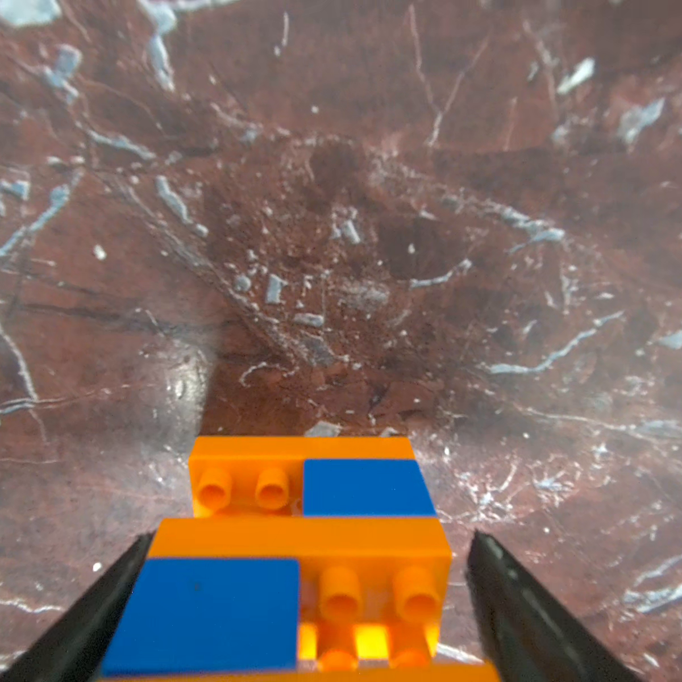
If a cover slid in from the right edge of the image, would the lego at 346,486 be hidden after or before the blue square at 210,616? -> before
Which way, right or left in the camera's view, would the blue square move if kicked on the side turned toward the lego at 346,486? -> left
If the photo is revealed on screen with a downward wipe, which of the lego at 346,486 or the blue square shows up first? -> the lego
